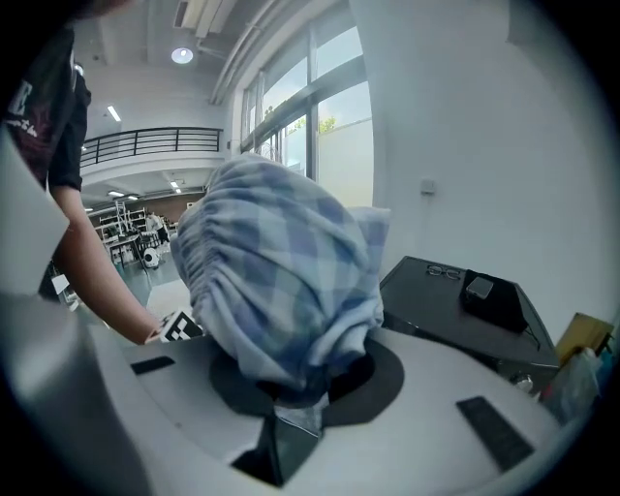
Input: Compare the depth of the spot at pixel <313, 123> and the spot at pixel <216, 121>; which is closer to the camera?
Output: the spot at pixel <313, 123>
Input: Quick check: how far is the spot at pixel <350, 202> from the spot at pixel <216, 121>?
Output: 5.06m
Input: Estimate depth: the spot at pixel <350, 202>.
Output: 1.48m
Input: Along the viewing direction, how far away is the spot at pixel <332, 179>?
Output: 1.58m
